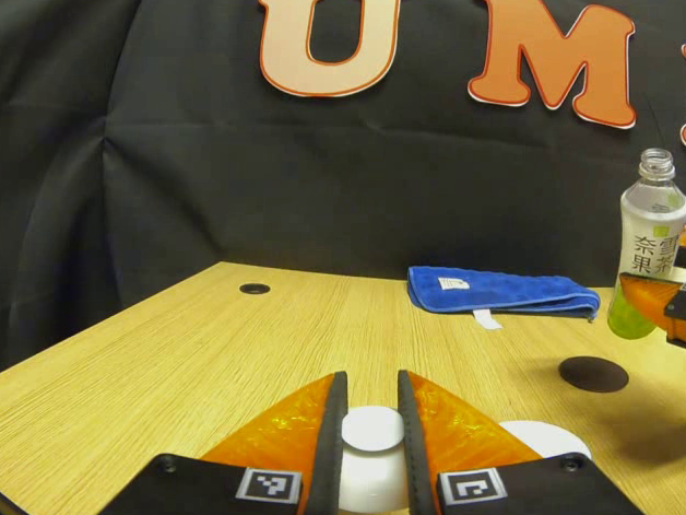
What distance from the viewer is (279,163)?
0.660m

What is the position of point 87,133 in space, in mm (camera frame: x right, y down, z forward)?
(-528, -266, 529)

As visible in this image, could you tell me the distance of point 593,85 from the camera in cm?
46.2

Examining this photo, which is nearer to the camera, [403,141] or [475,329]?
[475,329]

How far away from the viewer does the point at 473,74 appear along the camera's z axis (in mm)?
532

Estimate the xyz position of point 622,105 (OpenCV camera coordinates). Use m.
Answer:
(0.541, -0.325, 0.455)

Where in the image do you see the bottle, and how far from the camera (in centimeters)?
(650,240), 20.0 centimeters

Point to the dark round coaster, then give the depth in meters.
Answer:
[593, 374], 0.329 meters

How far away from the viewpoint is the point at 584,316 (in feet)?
1.659

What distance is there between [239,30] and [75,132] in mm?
413

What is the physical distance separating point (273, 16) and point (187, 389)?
743 mm

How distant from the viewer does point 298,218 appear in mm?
699

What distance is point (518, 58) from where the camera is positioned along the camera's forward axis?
0.491m

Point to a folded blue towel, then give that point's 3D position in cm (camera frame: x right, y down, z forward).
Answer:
(501, 292), at (27.8, 7.4, 56.9)

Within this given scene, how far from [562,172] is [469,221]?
0.221m

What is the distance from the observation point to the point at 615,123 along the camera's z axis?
47.7cm

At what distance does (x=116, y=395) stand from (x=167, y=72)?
0.687 m

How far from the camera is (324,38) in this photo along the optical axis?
0.560 m

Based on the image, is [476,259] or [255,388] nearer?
[255,388]

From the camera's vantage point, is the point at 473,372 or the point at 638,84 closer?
the point at 473,372
